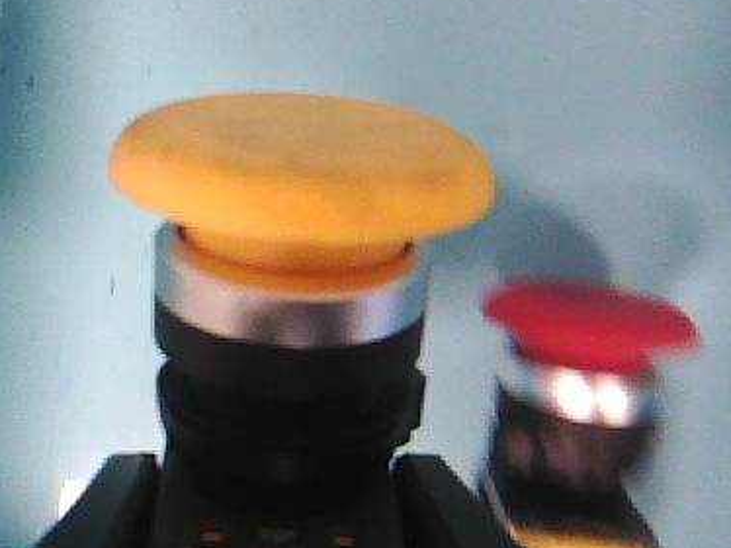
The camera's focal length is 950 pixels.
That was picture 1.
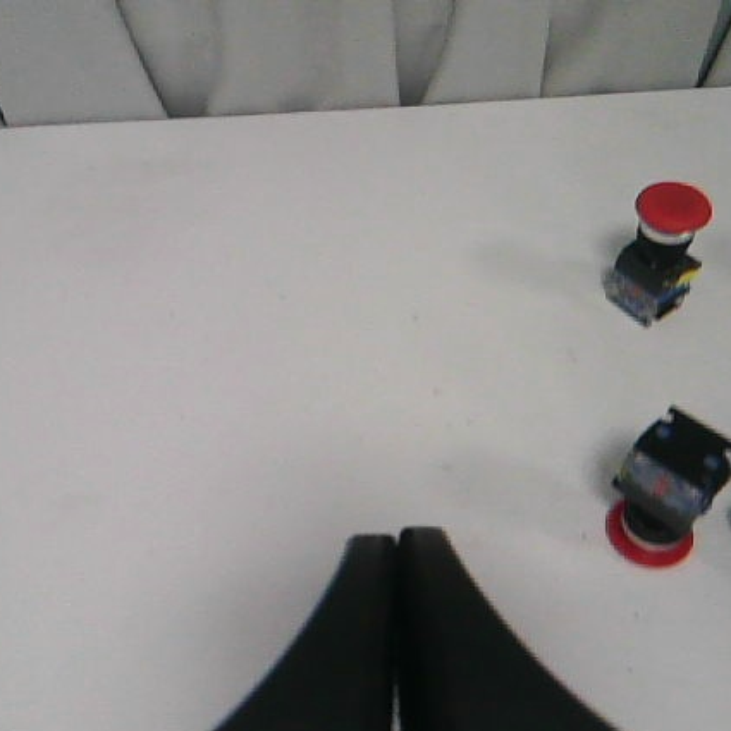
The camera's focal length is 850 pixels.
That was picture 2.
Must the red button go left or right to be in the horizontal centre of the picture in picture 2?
left

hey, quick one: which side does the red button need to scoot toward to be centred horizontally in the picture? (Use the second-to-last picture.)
left

